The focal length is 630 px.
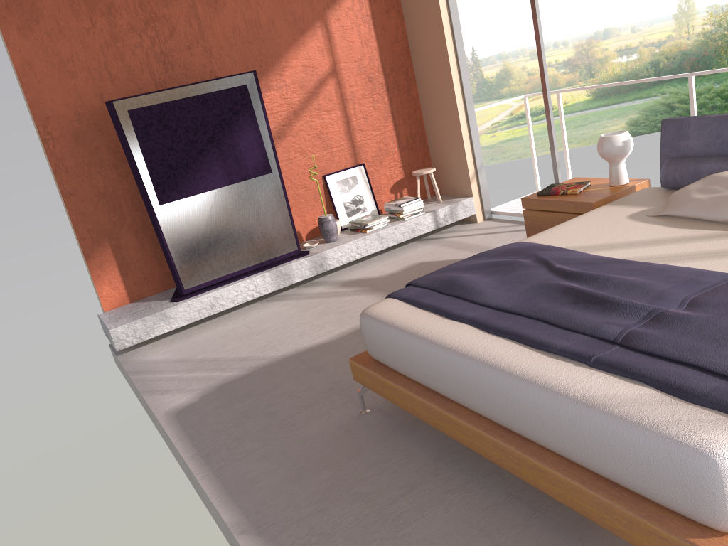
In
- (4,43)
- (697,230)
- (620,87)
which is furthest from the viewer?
(620,87)

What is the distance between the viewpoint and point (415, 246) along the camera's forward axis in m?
5.99

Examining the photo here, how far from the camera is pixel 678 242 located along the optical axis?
2924 mm

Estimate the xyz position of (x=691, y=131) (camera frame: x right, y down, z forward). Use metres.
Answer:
(1.95, -0.84, 3.75)

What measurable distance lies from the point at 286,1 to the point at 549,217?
3.08 metres

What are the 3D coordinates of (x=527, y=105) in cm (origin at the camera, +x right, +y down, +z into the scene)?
(165, -170, 639)

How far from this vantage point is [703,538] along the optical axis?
1620 mm

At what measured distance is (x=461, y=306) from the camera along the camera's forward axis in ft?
9.01

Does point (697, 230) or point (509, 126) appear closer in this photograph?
point (697, 230)

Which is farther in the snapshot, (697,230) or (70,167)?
(70,167)

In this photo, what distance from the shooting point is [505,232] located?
576cm

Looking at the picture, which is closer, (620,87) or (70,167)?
(70,167)

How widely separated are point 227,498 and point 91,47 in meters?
3.73

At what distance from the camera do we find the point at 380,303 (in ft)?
9.99

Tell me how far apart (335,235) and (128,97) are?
6.74ft

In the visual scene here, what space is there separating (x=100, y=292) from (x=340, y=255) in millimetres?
2007

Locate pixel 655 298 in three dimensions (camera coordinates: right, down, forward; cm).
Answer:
(108, 9, 234)

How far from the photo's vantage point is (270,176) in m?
5.27

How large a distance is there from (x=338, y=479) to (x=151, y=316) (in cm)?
262

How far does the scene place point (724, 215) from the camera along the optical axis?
2.99m

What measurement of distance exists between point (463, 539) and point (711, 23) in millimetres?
22854

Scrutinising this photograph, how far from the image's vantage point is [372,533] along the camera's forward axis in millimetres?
2367

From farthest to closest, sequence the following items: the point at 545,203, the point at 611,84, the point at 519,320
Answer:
the point at 611,84, the point at 545,203, the point at 519,320
